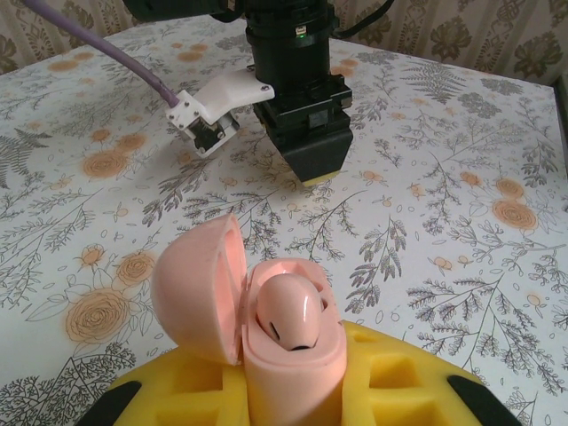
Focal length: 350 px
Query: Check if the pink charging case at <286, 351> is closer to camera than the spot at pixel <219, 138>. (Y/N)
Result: Y
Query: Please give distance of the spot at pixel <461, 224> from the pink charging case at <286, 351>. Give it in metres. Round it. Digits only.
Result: 0.30
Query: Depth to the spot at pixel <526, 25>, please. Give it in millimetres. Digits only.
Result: 546
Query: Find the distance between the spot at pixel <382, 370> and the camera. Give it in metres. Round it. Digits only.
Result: 0.07
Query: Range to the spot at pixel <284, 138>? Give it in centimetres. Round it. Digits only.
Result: 26
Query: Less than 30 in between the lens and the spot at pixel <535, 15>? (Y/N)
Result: Y
